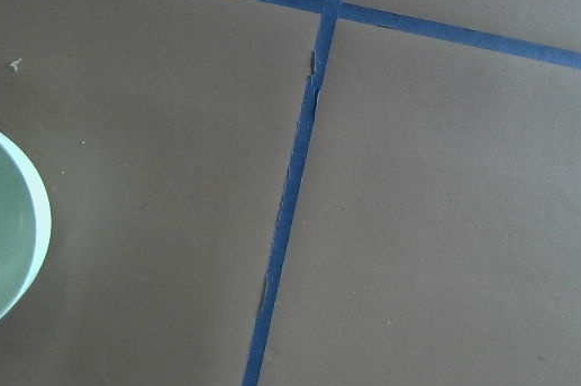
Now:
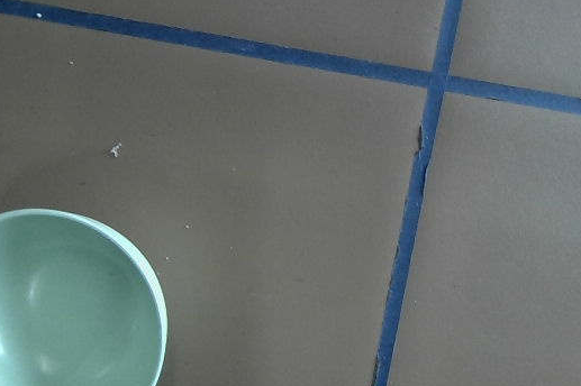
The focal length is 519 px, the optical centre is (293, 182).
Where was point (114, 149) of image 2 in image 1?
[13, 64]
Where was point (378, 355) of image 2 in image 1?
[267, 275]
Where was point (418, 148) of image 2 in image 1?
[310, 72]
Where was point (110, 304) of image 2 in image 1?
[2, 213]
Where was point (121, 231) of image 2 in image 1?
[18, 144]
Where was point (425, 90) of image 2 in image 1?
[318, 16]
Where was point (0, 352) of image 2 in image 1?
out of view
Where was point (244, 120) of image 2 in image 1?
[142, 39]
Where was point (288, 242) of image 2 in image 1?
[181, 161]
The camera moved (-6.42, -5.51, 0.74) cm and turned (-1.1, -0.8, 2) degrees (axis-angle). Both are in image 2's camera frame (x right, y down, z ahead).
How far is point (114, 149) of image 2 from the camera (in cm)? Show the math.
Match in image 1: (13, 64)
Lens distortion: small
With the camera's turn undone = (13, 64) rotated by (1.1, 0.8, -2) degrees = (17, 64)
Disparity in x = 17 - 114 = -97 px
Pixels from centre = 17 - 293 = -276 px
Depth = (focal length * move right - pixels from centre * move ahead) / disparity = (519 * (-6.42) - (-276) * 0.74) / (-97) = (-3331.98 - (-204.24)) / (-97) = -3127.74 / (-97) = 32.2 cm
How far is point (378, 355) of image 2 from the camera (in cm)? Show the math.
Match in image 1: (267, 275)
Lens distortion: small
With the camera's turn undone = (267, 275) rotated by (1.1, 0.8, -2) degrees = (277, 265)
Disparity in x = 277 - 378 = -101 px
Pixels from centre = 277 - 293 = -16 px
Depth = (focal length * move right - pixels from centre * move ahead) / disparity = (519 * (-6.42) - (-16) * 0.74) / (-101) = (-3331.98 - (-11.84)) / (-101) = -3320.14 / (-101) = 32.9 cm
